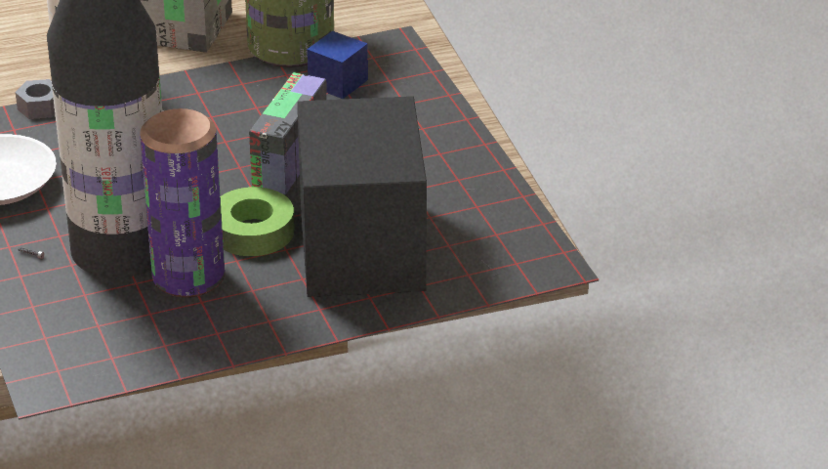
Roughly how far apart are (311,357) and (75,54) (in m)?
1.099

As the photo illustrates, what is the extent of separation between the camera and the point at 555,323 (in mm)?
2633

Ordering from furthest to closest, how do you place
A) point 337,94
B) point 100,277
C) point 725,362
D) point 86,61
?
1. point 725,362
2. point 337,94
3. point 100,277
4. point 86,61

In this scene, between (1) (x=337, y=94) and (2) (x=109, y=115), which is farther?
(1) (x=337, y=94)

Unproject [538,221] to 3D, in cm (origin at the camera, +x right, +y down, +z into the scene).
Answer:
(9.5, -1.0, 168.2)

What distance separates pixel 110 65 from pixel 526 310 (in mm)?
1205

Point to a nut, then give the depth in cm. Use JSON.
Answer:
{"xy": [35, 99], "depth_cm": 178.7}

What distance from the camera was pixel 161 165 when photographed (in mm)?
1534

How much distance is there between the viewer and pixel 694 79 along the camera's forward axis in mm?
3069

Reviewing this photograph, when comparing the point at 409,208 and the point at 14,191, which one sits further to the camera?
the point at 14,191

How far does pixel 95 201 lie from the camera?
5.200ft

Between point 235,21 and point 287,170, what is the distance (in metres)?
0.288

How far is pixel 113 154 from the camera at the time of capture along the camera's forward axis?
5.119 feet

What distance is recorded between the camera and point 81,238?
1614mm

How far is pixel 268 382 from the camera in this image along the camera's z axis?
8.349ft

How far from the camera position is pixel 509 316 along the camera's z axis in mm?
2645

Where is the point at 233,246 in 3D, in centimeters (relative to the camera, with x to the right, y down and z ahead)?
(-13.4, 0.9, 164.4)

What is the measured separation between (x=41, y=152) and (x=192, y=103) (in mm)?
146

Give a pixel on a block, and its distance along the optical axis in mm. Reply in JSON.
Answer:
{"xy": [339, 63], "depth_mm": 1800}
